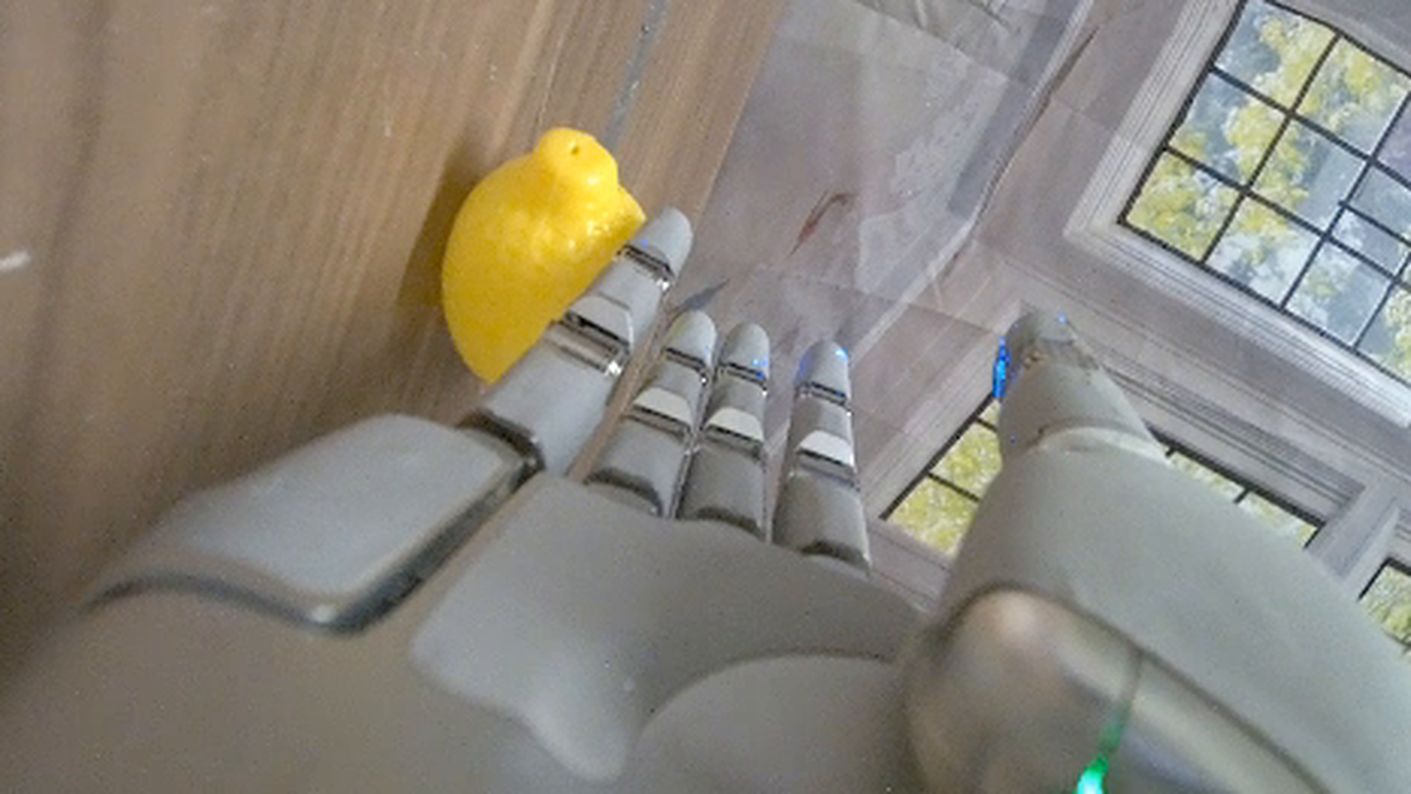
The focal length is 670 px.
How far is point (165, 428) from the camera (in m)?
0.121
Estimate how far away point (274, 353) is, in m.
0.139
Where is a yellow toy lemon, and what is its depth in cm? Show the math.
Pixel: (552, 213)
Edge pixels: (448, 320), (611, 157)
Size in pixels = sqrt((611 - 448)**2 + (320 - 157)**2) = 231 px
True size ~ 6.0 cm
Distance = focal length * true size / size in pixels = 670 * 6.0 / 231 = 17.4 cm
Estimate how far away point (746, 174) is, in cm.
51.2
